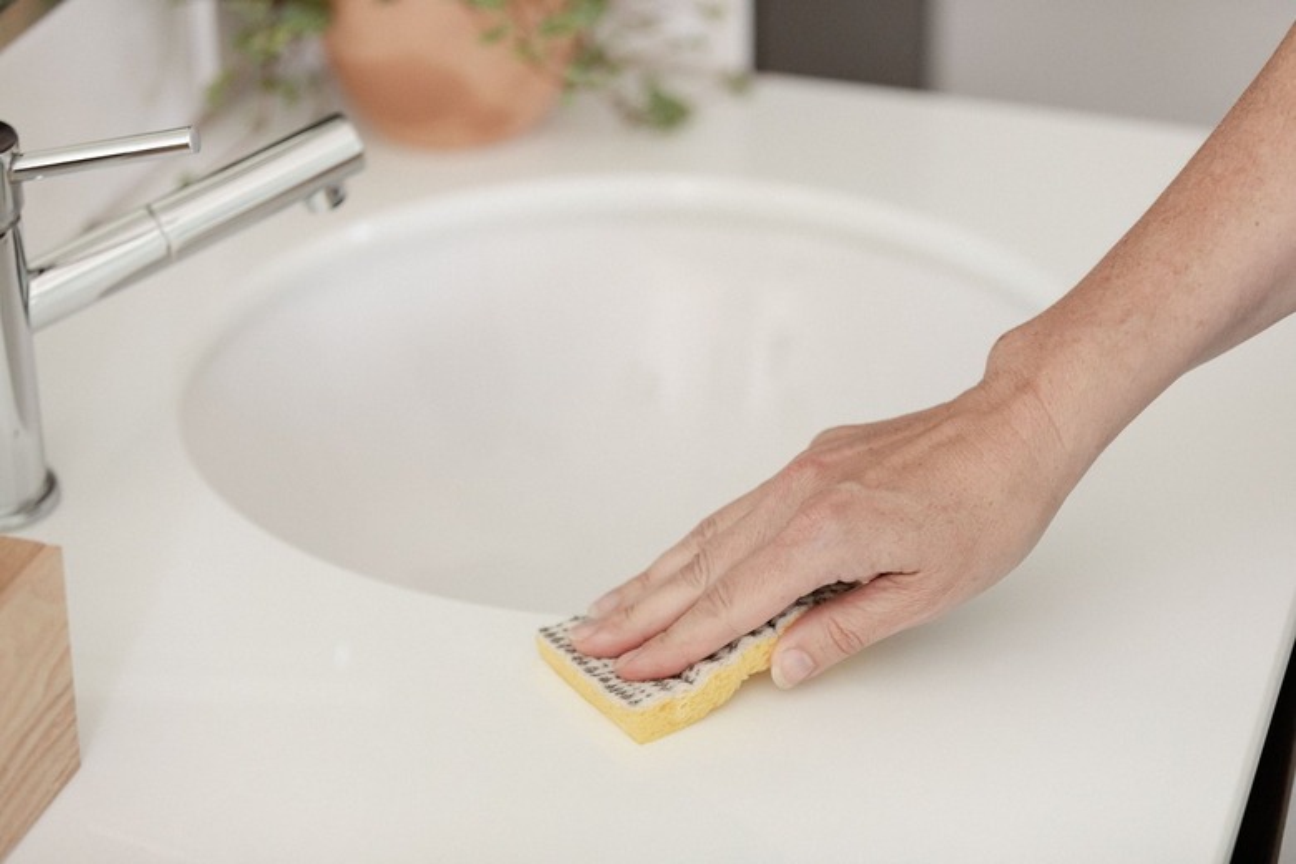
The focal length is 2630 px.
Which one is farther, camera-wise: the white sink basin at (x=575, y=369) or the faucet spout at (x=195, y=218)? My answer is the white sink basin.
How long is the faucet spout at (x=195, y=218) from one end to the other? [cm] Maybe 13.2 cm.
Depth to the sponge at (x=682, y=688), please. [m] 0.860 m or so.
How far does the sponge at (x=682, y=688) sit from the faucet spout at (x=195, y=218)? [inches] It's about 9.9 in.
